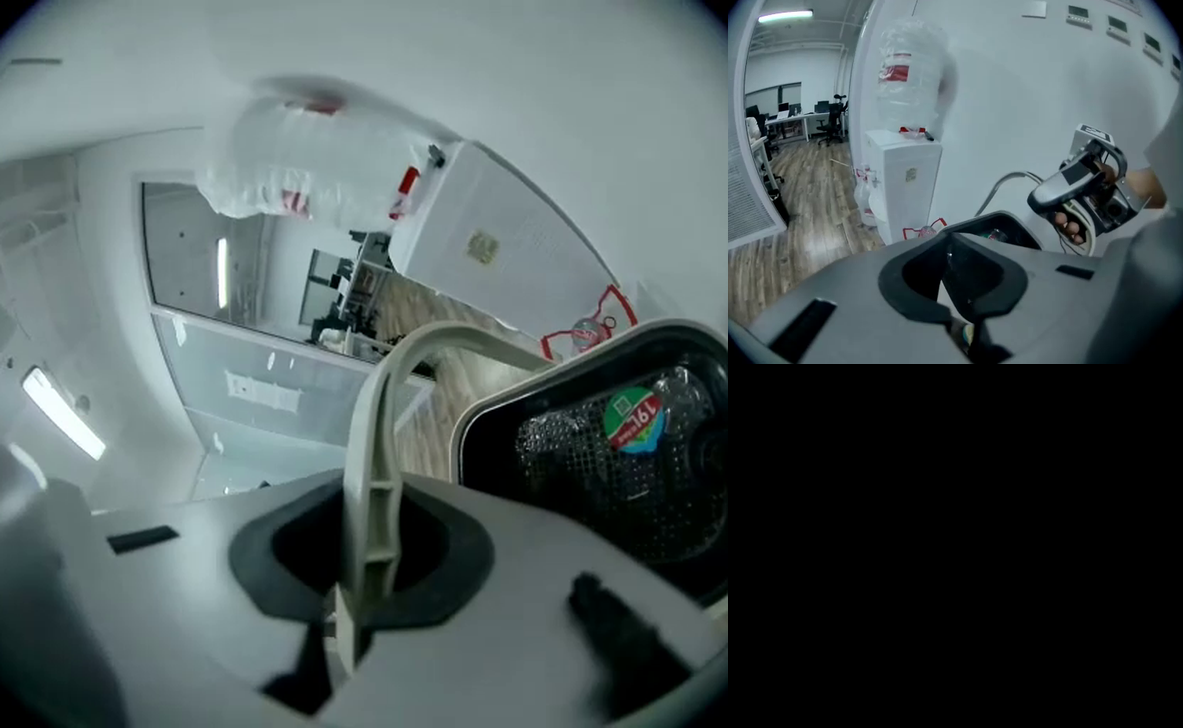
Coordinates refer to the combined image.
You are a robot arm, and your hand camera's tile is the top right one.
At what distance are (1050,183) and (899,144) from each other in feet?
1.400

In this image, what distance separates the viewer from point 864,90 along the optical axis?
1.852 feet

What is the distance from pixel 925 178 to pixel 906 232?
0.883ft

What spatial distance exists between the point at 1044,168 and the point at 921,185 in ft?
1.695

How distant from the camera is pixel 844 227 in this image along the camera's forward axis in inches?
30.94

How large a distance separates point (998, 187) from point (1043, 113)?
29.3cm

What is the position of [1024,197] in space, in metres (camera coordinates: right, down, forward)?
(0.245, 0.058, 0.392)

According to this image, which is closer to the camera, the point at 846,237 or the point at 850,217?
the point at 846,237

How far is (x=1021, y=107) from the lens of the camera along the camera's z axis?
0.311 meters

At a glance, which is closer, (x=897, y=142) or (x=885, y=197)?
(x=897, y=142)

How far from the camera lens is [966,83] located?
0.384 metres

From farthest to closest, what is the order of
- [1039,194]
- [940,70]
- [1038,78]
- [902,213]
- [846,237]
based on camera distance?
[846,237], [902,213], [940,70], [1038,78], [1039,194]

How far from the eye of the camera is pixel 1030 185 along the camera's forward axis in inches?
14.58

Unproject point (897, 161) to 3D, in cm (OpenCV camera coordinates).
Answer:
(-21.1, -7.3, 39.7)

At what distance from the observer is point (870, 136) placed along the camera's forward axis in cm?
39.1

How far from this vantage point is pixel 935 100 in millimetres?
436

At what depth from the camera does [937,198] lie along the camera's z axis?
2.244 feet
